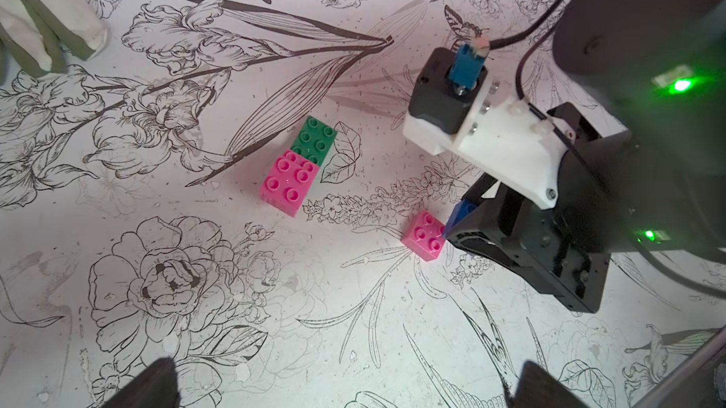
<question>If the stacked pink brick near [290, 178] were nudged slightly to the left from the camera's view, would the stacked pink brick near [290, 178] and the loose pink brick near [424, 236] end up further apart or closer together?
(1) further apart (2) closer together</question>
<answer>(1) further apart</answer>
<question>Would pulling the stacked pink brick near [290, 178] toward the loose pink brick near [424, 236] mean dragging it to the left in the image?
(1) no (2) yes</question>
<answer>(1) no</answer>
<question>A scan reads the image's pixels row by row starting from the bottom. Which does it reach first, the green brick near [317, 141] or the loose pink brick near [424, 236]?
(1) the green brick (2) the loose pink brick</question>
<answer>(2) the loose pink brick</answer>
